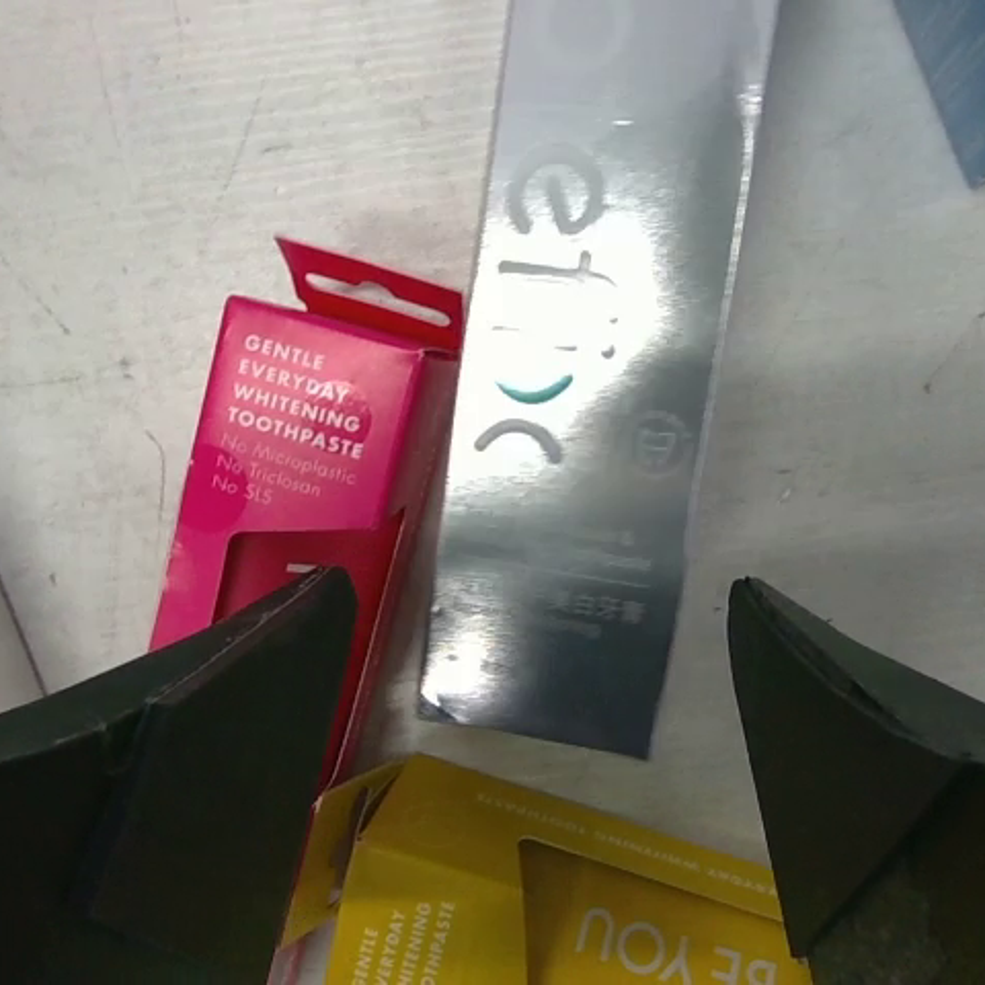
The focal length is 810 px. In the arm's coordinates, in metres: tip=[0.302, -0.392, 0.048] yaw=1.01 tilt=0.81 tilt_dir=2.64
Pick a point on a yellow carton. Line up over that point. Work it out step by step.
Yellow carton: pixel (483, 881)
Where the gripper would land: (537, 594)
Error right in the picture ≈ -0.009 m
Error up in the picture ≈ -0.055 m
Picture right, in the arm's axes = (cos(yaw), sin(yaw)) = (cos(1.01), sin(1.01)) = (0.532, 0.847)
Picture up, in the arm's axes = (-sin(yaw), cos(yaw)) = (-0.847, 0.532)
Move = error right × picture right + error up × picture up = -0.009 × (0.532, 0.847) + (-0.055) × (-0.847, 0.532) = (0.042, -0.037) m
New position = tip + move = (0.302, -0.392) + (0.042, -0.037) = (0.344, -0.429) m
Length of the move = √(0.042² + (-0.037)²) = 0.056 m
Lined up to begin with (within 0.02 m)? 0.056 ≥ 0.02, so no
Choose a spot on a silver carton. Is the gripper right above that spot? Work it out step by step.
Silver carton: pixel (631, 97)
Where the gripper would land: (537, 594)
Error right in the picture ≈ 0.017 m
Error up in the picture ≈ 0.083 m
Picture right, in the arm's axes = (cos(yaw), sin(yaw)) = (cos(1.01), sin(1.01)) = (0.532, 0.847)
Picture up, in the arm's axes = (-sin(yaw), cos(yaw)) = (-0.847, 0.532)
Move = error right × picture right + error up × picture up = 0.017 × (0.532, 0.847) + 0.083 × (-0.847, 0.532) = (-0.061, 0.059) m
New position = tip + move = (0.302, -0.392) + (-0.061, 0.059) = (0.241, -0.333) m
Length of the move = √((-0.061)² + 0.059²) = 0.085 m
Lined up (within 0.02 m)? 0.085 ≥ 0.02, so no
